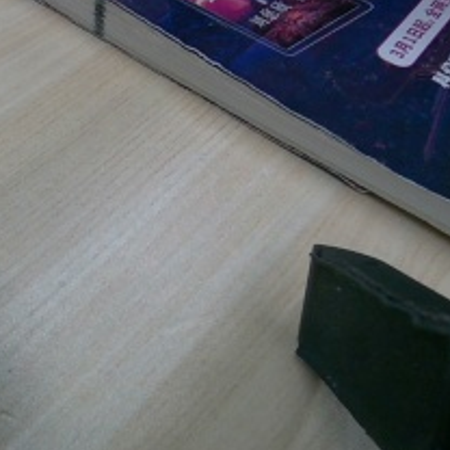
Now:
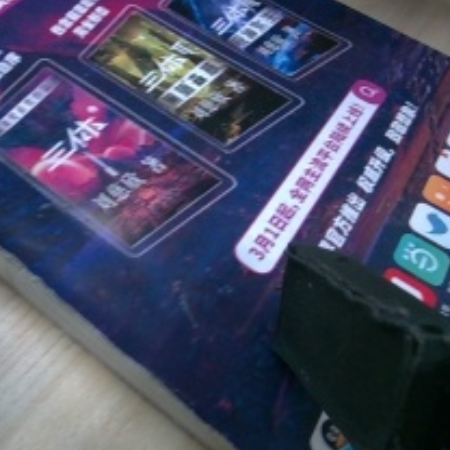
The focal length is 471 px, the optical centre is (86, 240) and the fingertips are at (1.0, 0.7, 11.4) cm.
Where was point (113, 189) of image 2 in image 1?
[265, 12]
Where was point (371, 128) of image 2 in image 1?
out of view
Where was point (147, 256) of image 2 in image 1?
[300, 55]
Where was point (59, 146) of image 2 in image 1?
out of view
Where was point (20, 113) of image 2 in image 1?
out of view
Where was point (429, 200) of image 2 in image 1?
out of view
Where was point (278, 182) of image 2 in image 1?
[412, 5]
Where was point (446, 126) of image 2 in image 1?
out of view
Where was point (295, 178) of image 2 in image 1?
[429, 1]
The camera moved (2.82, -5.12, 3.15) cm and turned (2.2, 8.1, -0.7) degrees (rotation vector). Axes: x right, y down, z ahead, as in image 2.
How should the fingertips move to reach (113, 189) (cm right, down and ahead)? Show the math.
Match in image 1: (265, 12)
Lens distortion: small
Corrected for the turn = (265, 12) rotated by (-2.2, -8.1, 0.7) degrees = (192, 45)
Shift in y = 45 - 189 = -144 px
Pixels from centre = 45 - 240 = -195 px
Depth = (focal length · move down - pixels from centre · move ahead) / shift = (471 · (-5.12) - (-195) · 3.15) / (-144) = (-2411.52 - (-614.25)) / (-144) = -1797.27 / (-144) = 12.5 cm
Right of the camera = (x - centre x) · depth / focal length = (113 - 86) · 12.5 / 471 = 0.7 cm
Down from the camera = (y - centre y) · depth / focal length = (189 - 240) · 12.5 / 471 = -1.4 cm
Offset = (right, down, depth) - fingertips = (0.7, -1.4, 12.5) - (1.0, 0.7, 11.4) = (-0.3, -2.1, 1.1) cm
Would closing now pinch that exact spot? no
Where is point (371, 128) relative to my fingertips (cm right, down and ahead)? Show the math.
Match in image 1: out of view, so can't triangulate
Estimated depth ≈ 14.9 cm
Right of the camera = (x - centre x) · depth / focal length = (371 - 86) · 14.9 / 471 = 9.0 cm
Down from the camera = (y - centre y) · depth / focal length = (128 - 240) · 14.9 / 471 = -3.5 cm
Offset = (right, down, depth) - fingertips = (9.0, -3.5, 14.9) - (1.0, 0.7, 11.4) = (8.0, -4.2, 3.5) cm
Would closing now pinch that exact spot? no
